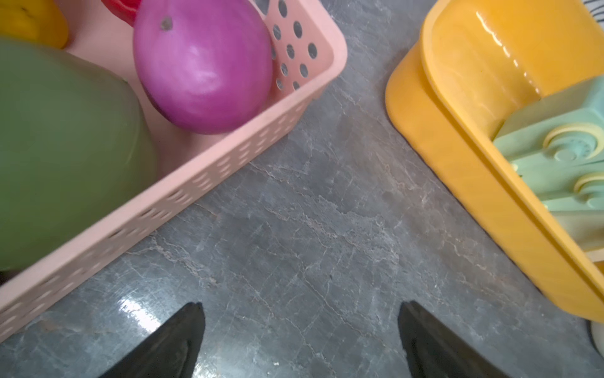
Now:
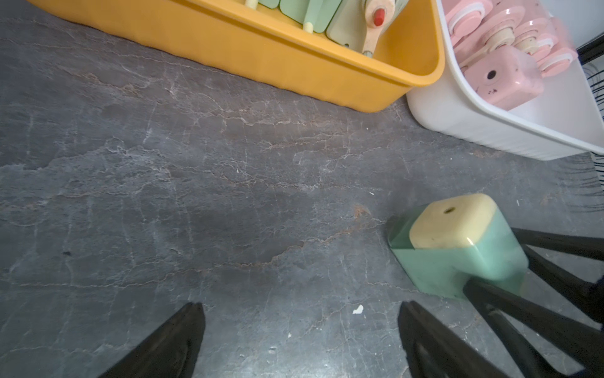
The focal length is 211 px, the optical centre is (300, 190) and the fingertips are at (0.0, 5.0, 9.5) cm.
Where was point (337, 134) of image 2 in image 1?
[515, 302]
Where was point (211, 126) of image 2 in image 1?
[434, 240]
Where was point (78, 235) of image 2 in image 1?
[340, 269]
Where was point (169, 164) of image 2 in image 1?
[400, 253]
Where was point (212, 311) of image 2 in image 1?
out of view
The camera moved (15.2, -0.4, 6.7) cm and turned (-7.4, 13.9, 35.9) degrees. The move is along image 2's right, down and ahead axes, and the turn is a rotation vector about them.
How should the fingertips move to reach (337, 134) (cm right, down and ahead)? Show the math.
Same point in image 1: (515, 302)
Lens distortion: small
Without the rotation = (515, 302) rotated by (7.4, -13.9, -35.9) degrees = (440, 152)
Parallax in x = 440 − 337 = 103 px
Pixels from centre = 440 − 300 = 140 px
Depth = (focal length × move right − pixels from centre × move ahead) ÷ parallax = (211 × 15.2 − 140 × 6.7) ÷ 103 = (3207.2 − 938) ÷ 103 = 2269.2 ÷ 103 = 22.0 cm
Right of the camera ≈ 3.9 cm
Down from the camera ≈ -5.5 cm
Offset = (right, down, depth) − fingertips = (3.9, -5.5, 22.0) − (0.0, 5.0, 9.5) = (3.9, -10.5, 12.5) cm
Between the fingers? no
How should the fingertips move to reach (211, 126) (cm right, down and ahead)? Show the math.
Same point in image 1: (434, 240)
Lens distortion: small
Without the rotation = (434, 240) rotated by (7.4, -13.9, -35.9) degrees = (369, 146)
Parallax in x = 369 − 211 = 158 px
Pixels from centre = 369 − 300 = 69 px
Depth = (focal length × move right − pixels from centre × move ahead) ÷ parallax = (211 × 15.2 − 69 × 6.7) ÷ 158 = (3207.2 − 462.3) ÷ 158 = 2744.9 ÷ 158 = 17.4 cm
Right of the camera ≈ -7.3 cm
Down from the camera ≈ -4.9 cm
Offset = (right, down, depth) − fingertips = (-7.3, -4.9, 17.4) − (0.0, 5.0, 9.5) = (-7.3, -9.9, 7.9) cm
Between the fingers? no
